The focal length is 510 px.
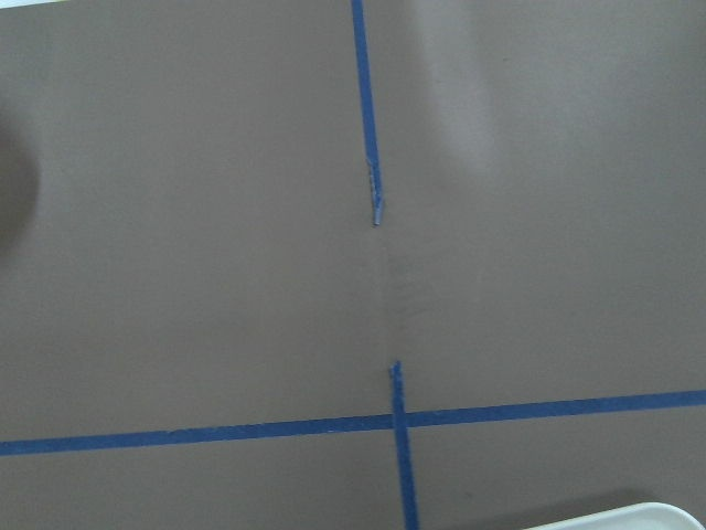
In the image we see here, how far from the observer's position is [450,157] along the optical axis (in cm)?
41.3

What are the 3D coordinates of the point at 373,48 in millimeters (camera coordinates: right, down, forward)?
(17, -191, 446)

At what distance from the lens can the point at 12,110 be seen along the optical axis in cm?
45.6

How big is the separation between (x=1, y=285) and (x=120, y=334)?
0.370 ft

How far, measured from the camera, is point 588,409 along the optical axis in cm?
35.5

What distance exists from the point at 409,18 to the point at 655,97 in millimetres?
215

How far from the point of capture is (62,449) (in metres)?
0.374

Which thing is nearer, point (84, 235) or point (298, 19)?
point (84, 235)

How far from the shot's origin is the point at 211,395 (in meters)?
0.376

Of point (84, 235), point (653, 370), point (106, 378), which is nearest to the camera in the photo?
point (653, 370)

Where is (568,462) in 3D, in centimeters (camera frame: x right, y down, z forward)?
(14.5, 13.1, 34.6)

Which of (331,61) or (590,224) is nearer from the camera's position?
(590,224)

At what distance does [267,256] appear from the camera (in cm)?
40.2

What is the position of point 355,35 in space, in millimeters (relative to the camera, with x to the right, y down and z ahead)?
(2, -204, 451)

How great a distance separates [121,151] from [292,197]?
156 mm

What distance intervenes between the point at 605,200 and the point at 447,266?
13.2 centimetres

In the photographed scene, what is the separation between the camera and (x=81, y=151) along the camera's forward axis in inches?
17.31

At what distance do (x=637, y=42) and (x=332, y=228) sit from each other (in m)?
0.300

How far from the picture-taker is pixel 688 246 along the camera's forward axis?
14.92 inches

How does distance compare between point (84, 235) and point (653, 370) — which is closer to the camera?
point (653, 370)

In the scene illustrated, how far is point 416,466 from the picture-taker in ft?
1.158

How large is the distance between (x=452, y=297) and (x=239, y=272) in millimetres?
165

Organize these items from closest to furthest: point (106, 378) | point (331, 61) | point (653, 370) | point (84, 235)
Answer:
point (653, 370)
point (106, 378)
point (84, 235)
point (331, 61)
